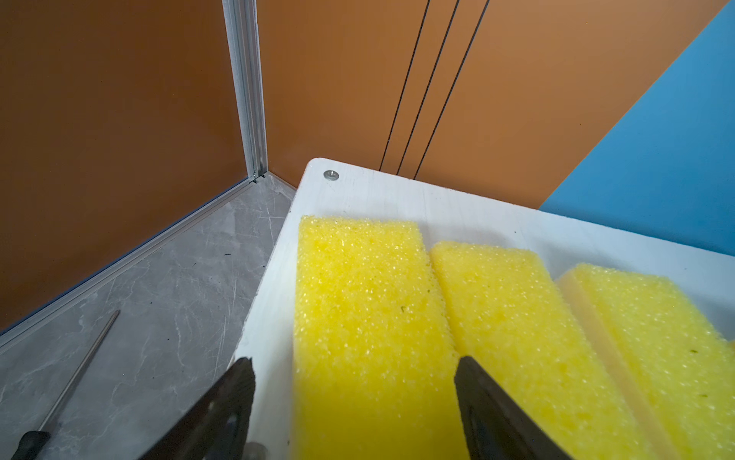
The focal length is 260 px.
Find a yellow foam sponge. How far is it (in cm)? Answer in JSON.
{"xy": [376, 358], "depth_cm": 10.0}
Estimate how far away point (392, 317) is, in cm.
11.2
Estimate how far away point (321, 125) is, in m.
0.552
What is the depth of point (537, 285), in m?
0.141
